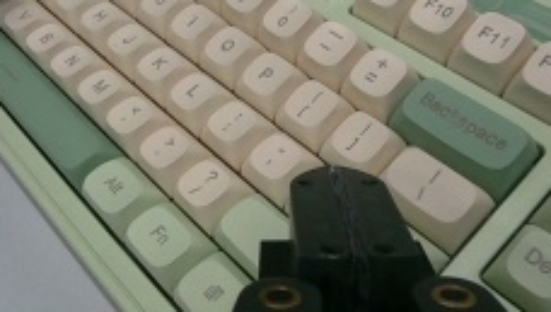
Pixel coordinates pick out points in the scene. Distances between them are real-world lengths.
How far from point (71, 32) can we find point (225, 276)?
0.402 feet

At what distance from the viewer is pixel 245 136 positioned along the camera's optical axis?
0.503 feet

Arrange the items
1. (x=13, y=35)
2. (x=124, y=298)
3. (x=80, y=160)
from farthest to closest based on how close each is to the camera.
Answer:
(x=13, y=35) → (x=80, y=160) → (x=124, y=298)

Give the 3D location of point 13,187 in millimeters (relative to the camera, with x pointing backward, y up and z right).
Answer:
(-196, -12, -97)

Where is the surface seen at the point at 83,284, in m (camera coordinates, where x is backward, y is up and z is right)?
(-0.168, -0.041, -0.062)

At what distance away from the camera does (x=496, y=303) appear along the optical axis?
66 millimetres

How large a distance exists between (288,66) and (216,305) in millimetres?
76

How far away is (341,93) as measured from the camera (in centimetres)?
15.8

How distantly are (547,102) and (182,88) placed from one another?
4.18 inches

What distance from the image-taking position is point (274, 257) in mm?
92

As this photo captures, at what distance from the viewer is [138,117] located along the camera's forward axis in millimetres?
165

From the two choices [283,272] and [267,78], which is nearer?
[283,272]

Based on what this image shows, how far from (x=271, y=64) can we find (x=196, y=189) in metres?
0.047

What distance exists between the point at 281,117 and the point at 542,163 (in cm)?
7.2

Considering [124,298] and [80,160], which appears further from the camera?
[80,160]

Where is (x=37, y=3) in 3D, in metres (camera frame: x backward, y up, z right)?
(-0.213, 0.061, -0.095)

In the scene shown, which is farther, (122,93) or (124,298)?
(122,93)

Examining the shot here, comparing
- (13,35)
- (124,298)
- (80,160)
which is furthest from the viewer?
(13,35)

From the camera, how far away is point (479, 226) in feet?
0.427

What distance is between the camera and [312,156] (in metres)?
0.147

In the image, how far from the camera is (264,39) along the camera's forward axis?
0.175 meters

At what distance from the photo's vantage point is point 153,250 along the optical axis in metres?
0.141

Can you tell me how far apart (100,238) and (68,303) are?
0.103ft
